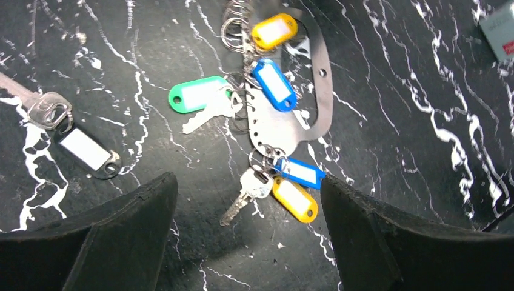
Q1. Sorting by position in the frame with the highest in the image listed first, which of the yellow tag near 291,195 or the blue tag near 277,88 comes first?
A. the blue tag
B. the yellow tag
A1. A

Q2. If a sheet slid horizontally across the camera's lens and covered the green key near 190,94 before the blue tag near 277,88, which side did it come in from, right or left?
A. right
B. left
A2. B

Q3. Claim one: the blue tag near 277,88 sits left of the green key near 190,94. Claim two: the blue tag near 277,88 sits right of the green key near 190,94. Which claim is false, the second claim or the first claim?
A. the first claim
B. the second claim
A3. A

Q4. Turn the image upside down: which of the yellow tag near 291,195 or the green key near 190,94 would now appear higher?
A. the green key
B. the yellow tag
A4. B

